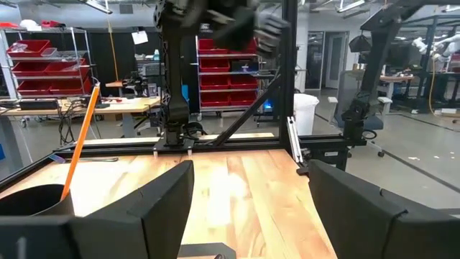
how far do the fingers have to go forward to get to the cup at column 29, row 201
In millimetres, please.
Approximately 146 millimetres.
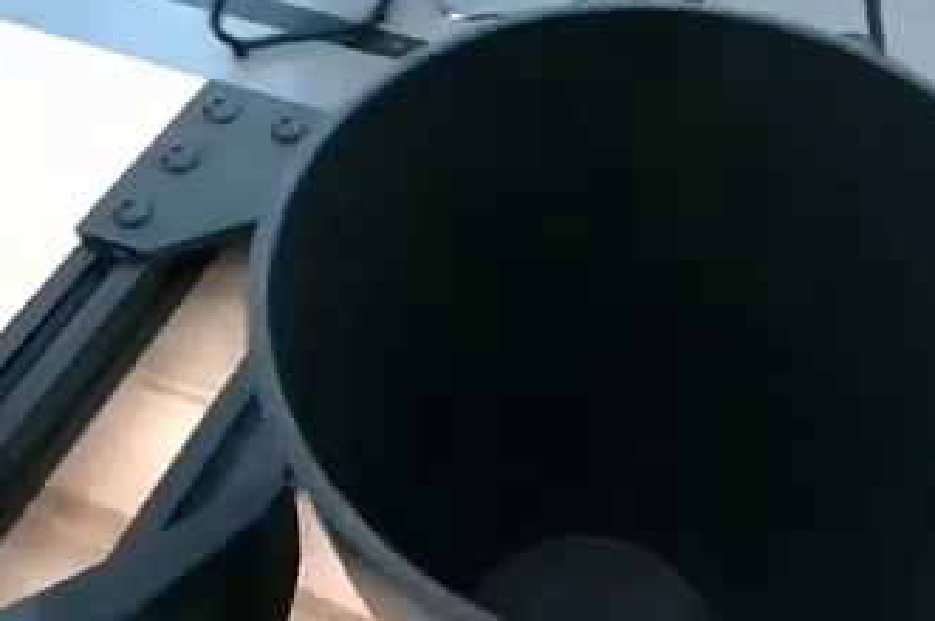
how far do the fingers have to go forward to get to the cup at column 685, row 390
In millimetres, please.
Approximately 41 millimetres.
